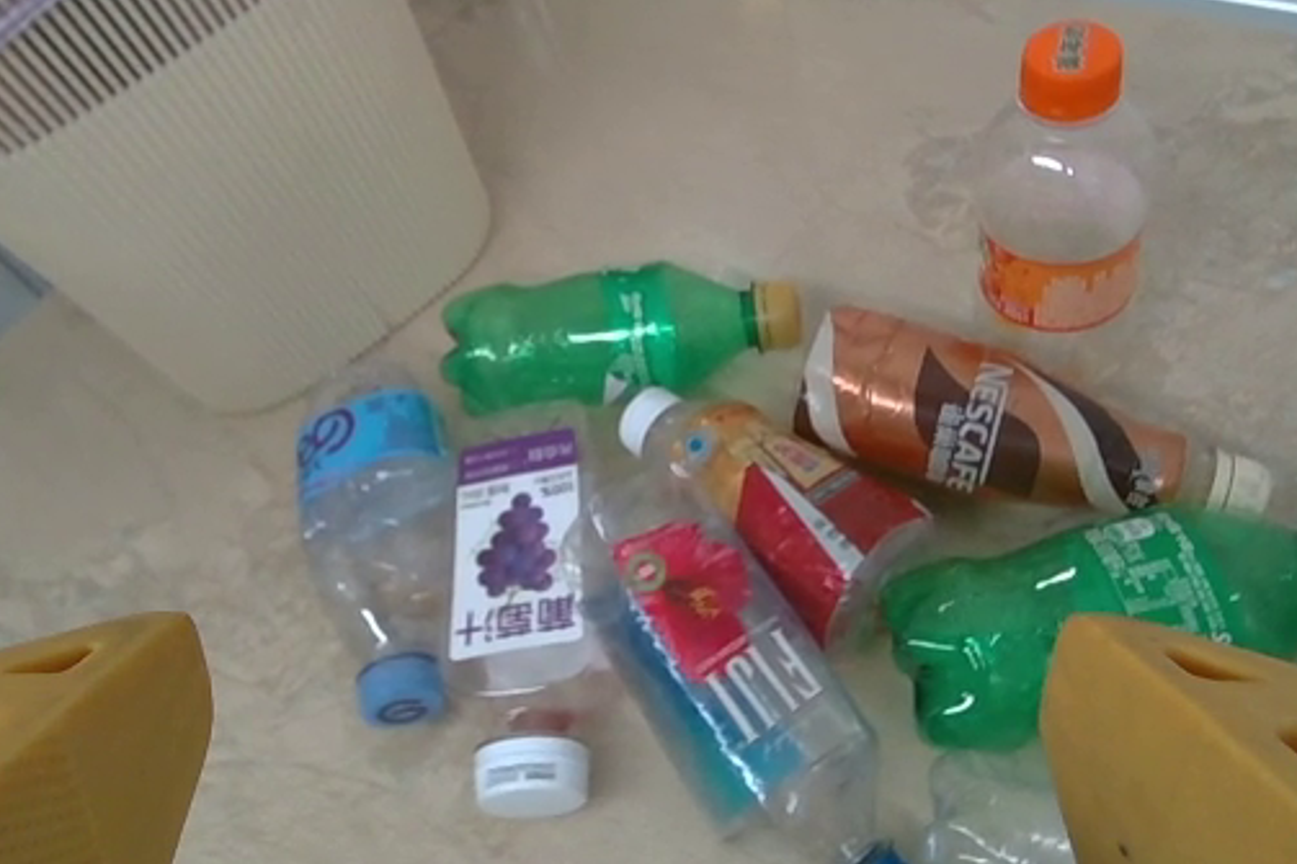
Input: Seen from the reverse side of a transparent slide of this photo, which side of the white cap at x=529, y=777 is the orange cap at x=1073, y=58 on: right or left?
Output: left
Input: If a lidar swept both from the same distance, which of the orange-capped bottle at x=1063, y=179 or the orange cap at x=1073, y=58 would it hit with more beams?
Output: the orange-capped bottle
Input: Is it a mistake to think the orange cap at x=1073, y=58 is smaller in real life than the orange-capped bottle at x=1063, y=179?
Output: no
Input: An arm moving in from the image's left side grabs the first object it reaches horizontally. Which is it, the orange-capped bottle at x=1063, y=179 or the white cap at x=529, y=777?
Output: the white cap
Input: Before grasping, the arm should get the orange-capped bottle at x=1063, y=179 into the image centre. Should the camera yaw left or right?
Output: right
